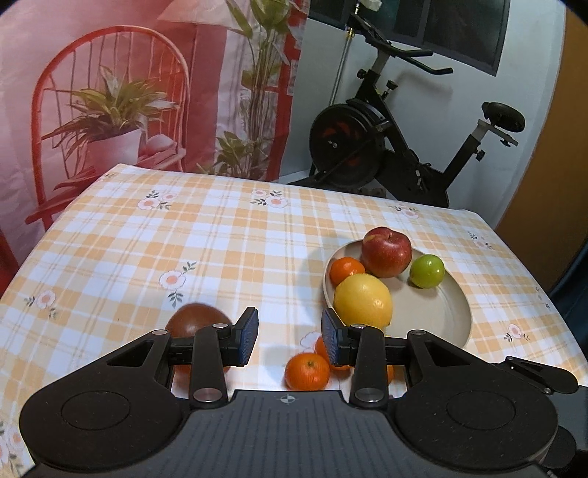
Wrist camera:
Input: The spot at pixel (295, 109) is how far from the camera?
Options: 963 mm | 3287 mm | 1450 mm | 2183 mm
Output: 1450 mm
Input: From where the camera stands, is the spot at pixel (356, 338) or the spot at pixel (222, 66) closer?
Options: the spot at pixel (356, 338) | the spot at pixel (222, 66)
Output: the spot at pixel (356, 338)
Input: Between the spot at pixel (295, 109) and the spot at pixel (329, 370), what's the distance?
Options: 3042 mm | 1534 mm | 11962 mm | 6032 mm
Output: 1534 mm
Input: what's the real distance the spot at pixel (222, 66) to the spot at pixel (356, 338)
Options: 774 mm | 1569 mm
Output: 774 mm
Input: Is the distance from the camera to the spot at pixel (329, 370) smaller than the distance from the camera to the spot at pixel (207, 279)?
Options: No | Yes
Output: Yes
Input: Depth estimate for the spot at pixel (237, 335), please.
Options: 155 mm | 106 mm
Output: 106 mm
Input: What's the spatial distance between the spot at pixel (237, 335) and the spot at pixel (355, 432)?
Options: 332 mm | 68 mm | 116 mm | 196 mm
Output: 68 mm
